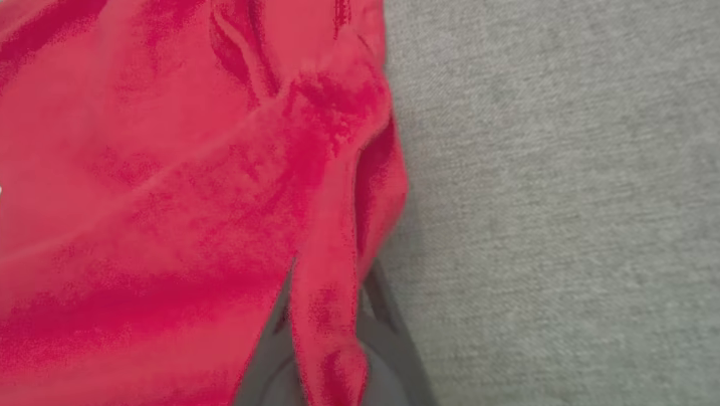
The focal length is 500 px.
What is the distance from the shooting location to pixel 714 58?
0.113 meters

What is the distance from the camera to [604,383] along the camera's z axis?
0.093 m

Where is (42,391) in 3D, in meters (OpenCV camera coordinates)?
(-0.086, 0.051, 0.126)

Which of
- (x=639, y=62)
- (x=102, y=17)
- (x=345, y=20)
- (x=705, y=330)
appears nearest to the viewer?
(x=705, y=330)

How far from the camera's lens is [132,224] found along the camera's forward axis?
12.5 cm

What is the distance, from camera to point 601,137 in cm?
11.3

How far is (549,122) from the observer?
118mm

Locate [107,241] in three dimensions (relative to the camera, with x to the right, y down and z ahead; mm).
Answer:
(-67, 10, 126)

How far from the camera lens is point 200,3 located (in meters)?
0.173

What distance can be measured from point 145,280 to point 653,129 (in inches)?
4.89

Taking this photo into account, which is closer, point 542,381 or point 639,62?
point 542,381

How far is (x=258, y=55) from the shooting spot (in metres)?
0.147

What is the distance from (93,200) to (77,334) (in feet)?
0.133

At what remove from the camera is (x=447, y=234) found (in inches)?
4.49

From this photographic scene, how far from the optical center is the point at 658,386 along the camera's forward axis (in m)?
0.090

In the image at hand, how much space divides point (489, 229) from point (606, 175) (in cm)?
2.7

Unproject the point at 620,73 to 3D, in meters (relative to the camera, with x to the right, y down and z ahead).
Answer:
(0.060, -0.030, 0.118)

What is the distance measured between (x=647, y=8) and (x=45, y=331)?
17.9cm

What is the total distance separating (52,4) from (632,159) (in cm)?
21.6

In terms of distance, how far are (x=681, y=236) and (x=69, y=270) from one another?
0.469ft

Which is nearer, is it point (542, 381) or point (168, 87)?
point (542, 381)

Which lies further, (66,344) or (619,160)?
(66,344)

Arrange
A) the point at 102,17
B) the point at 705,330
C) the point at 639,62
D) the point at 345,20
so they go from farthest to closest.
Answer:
the point at 102,17
the point at 345,20
the point at 639,62
the point at 705,330
